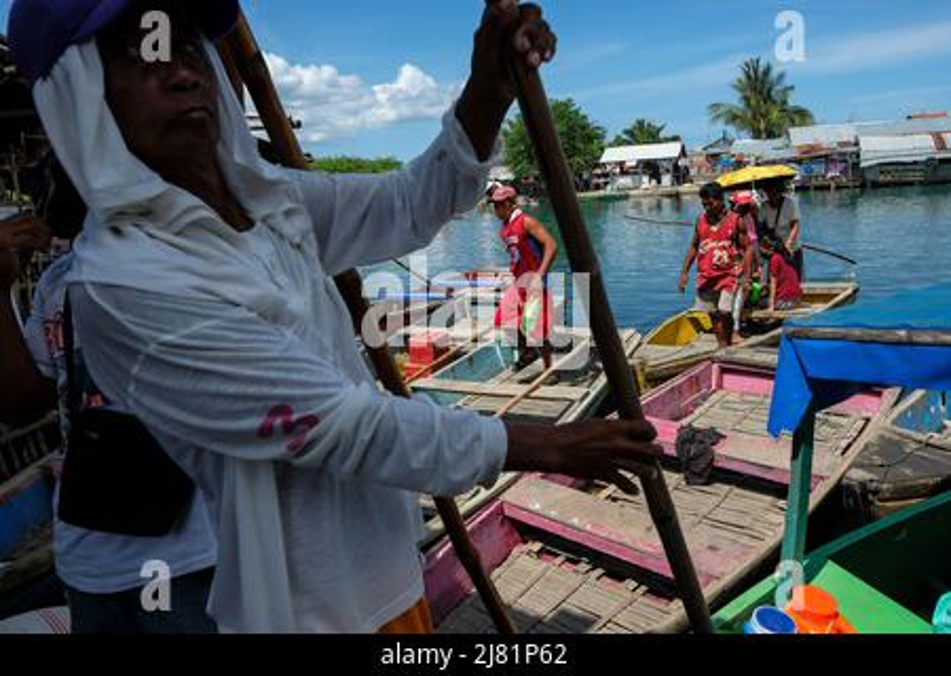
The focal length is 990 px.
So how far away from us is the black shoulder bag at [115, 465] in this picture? 1.72 metres
